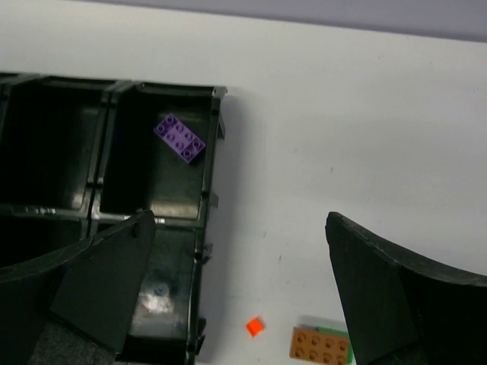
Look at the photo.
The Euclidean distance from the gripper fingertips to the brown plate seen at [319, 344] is 26.5 centimetres.
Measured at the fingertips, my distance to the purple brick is 24.9 centimetres.
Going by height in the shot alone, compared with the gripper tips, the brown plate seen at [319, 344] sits lower.
